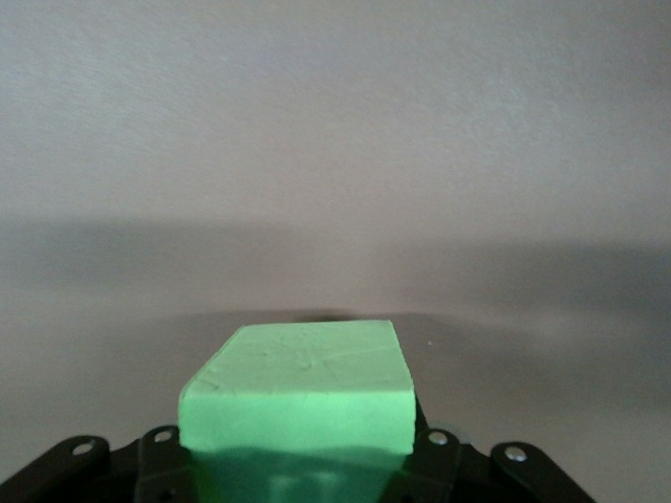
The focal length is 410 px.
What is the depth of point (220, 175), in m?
0.18
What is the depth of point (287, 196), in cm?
18.1
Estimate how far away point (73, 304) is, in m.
0.19
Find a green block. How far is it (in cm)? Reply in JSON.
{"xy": [299, 413], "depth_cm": 10.0}
